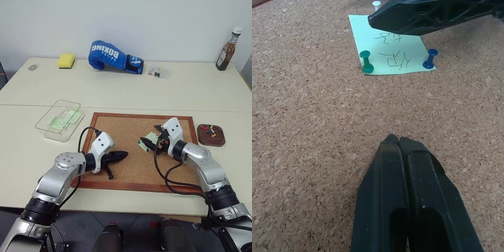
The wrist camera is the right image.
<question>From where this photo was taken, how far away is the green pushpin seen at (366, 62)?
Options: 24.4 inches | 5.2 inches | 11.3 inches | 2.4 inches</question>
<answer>5.2 inches</answer>
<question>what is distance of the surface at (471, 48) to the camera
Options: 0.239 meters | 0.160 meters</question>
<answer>0.160 meters</answer>
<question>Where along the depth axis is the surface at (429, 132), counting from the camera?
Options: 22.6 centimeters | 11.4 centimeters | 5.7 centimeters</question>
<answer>11.4 centimeters</answer>
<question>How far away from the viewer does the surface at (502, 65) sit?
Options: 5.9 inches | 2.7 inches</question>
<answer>5.9 inches</answer>
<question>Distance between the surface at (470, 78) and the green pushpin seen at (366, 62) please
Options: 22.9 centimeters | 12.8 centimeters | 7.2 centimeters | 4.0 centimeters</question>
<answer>7.2 centimeters</answer>
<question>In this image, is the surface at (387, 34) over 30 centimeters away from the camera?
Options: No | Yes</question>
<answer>No</answer>
